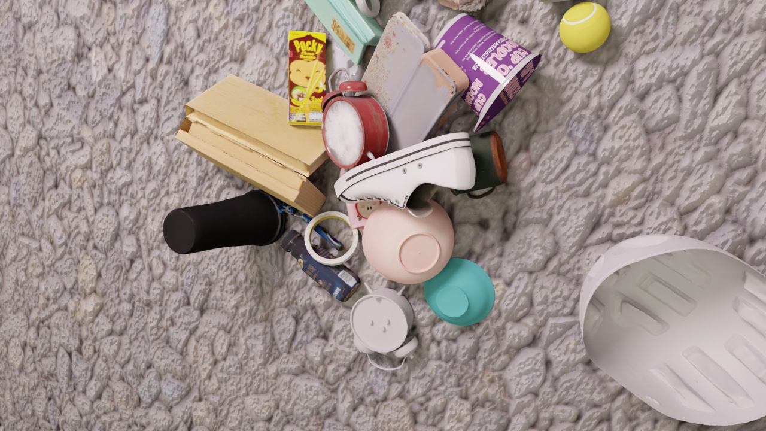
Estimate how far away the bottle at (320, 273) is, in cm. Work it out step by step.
Opposite edges: (285, 235), (354, 293)
Physical span ≈ 16.1 cm
Apparent span = √((354 - 285)² + (293 - 235)²) = 90 px
Focal length ≈ 550 px
Depth = focal length × physical span / apparent span = 550 × 16.1 / 90 = 98.4 cm
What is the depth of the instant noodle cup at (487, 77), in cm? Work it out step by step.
Opposite edges: (534, 53), (473, 131)
Physical span ≈ 14.0 cm
Apparent span = √((534 - 473)² + (131 - 53)²) = 99 px
Depth = focal length × physical span / apparent span = 550 × 14.0 / 99 = 77.8 cm
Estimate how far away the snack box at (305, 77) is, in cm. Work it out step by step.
Opposite edges: (307, 31), (305, 125)
Physical span ≈ 15.4 cm
Apparent span = √((307 - 305)² + (125 - 31)²) = 94 px
Depth = focal length × physical span / apparent span = 550 × 15.4 / 94 = 90.1 cm
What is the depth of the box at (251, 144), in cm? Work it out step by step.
Opposite edges: (183, 119), (325, 196)
Physical span ≈ 27.6 cm
Apparent span = √((325 - 183)² + (196 - 119)²) = 162 px
Depth = focal length × physical span / apparent span = 550 × 27.6 / 162 = 93.7 cm
